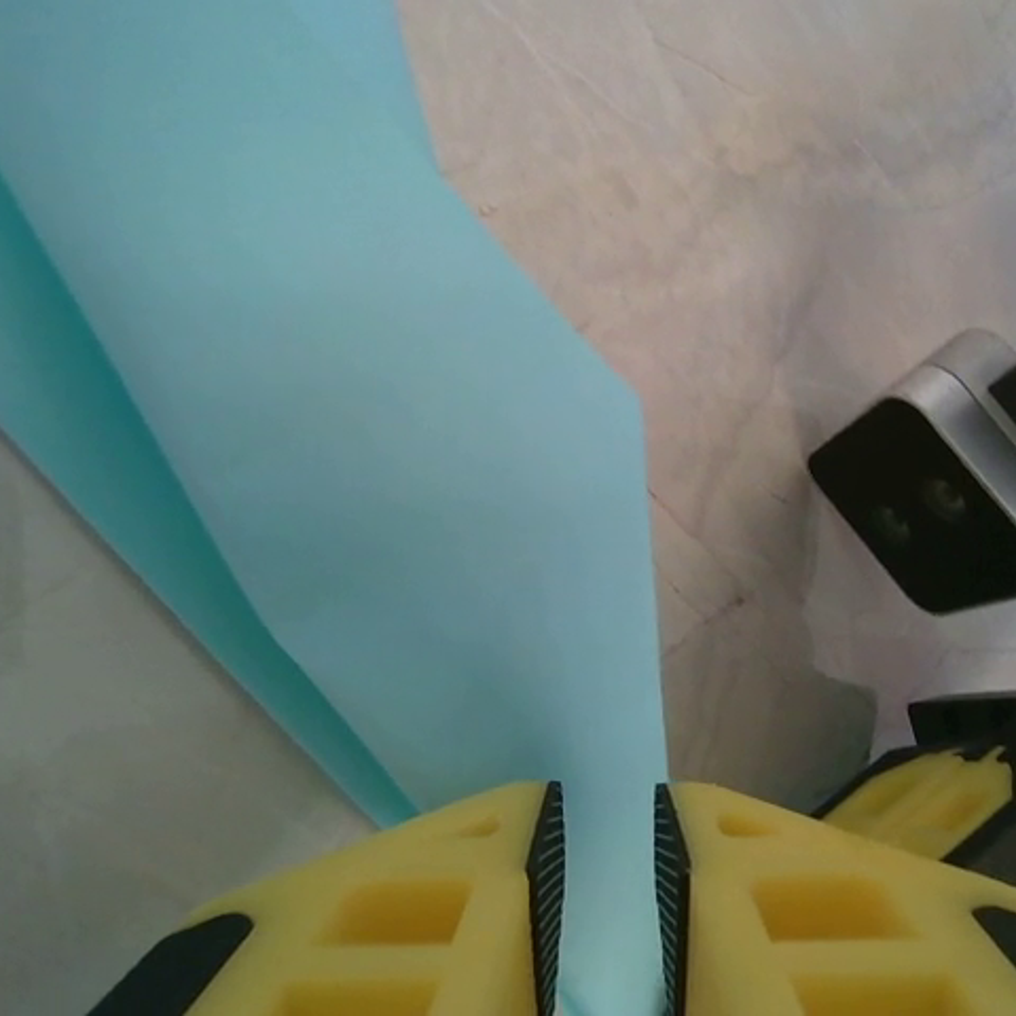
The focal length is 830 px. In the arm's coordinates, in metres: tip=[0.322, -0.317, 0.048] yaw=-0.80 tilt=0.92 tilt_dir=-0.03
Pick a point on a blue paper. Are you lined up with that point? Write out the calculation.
Blue paper: pixel (405, 454)
Going straight down, the gripper lands at: (467, 789)
Offset right in the picture: about -0.012 m
Offset up in the picture: about 0.045 m
Picture right, in the arm's axes = (cos(yaw), sin(yaw)) = (cos(-0.80), sin(-0.80)) = (0.697, -0.717)
Picture up, in the arm's axes = (-sin(yaw), cos(yaw)) = (0.717, 0.697)
Move = offset right * picture right + offset up * picture up = -0.012 * (0.697, -0.717) + 0.045 * (0.717, 0.697) = (0.024, 0.040) m
Target = tip + move = (0.322, -0.317) + (0.024, 0.040) = (0.346, -0.277) m
Distance to move = sqrt(0.024^2 + 0.040^2) = 0.047 m
Lined up (within 0.02 m)? 0.047 >= 0.02, so no
